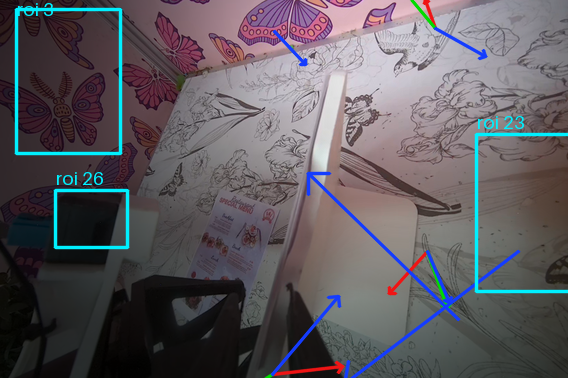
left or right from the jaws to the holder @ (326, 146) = right
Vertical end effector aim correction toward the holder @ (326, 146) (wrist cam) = up
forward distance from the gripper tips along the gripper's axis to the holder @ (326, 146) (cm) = 4.5
